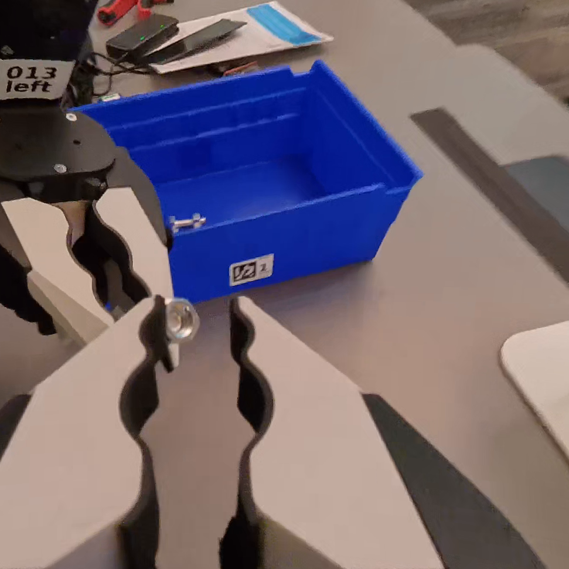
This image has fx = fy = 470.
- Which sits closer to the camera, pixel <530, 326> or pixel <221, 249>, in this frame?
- Pixel <221, 249>
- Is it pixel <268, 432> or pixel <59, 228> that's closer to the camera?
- Pixel <268, 432>
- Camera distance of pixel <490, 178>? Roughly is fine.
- 59 cm
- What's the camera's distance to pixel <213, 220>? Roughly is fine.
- 52 cm
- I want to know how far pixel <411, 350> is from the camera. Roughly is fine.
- 43 cm
